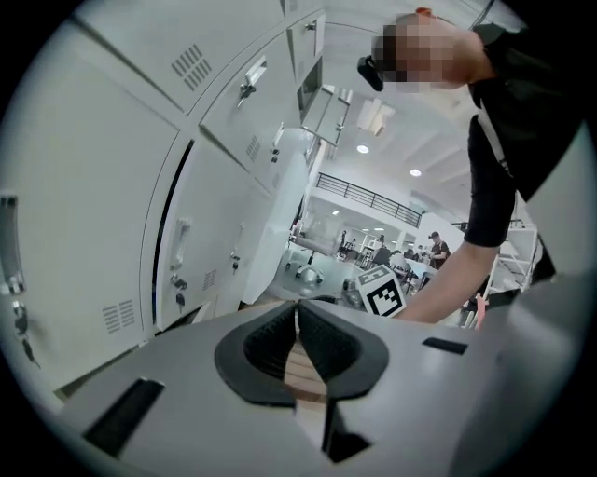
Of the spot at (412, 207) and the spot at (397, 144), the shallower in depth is the spot at (397, 144).
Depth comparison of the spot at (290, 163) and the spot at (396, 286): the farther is the spot at (290, 163).
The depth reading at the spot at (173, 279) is 24.3 cm.
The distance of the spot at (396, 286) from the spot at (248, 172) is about 49.6 cm.
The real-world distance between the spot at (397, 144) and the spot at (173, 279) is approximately 669.7 cm.
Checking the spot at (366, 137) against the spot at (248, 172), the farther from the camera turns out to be the spot at (366, 137).
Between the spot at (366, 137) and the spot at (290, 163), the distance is 579.4 cm.
